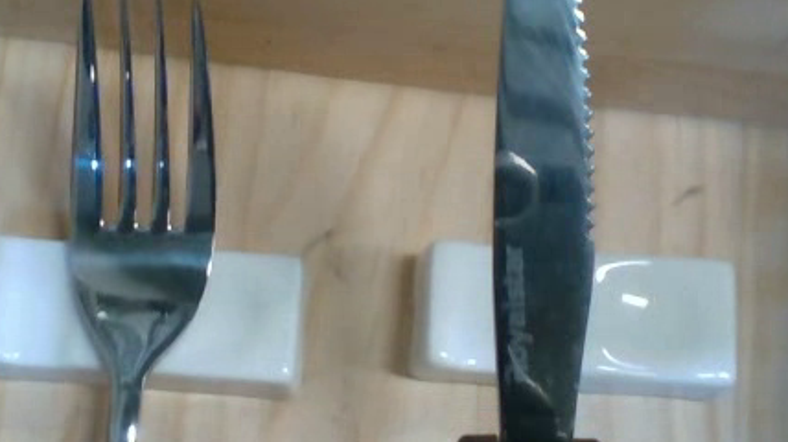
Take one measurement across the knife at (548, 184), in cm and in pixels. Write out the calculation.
Real span ≈ 1.4 cm
Edge pixels: (496, 184), (590, 184)
Span in pixels = 590 − 496 = 94 px
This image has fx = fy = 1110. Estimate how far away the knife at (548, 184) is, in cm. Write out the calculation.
Depth = focal length × real span / span in pixels = 1110 × 1.4 / 94 = 16.5 cm
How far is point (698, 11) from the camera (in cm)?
24.2
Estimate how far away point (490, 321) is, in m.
0.259
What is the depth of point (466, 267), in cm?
26.2
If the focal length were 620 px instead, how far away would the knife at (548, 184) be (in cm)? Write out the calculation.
Depth = focal length × real span / span in pixels = 620 × 1.4 / 94 = 9.2 cm
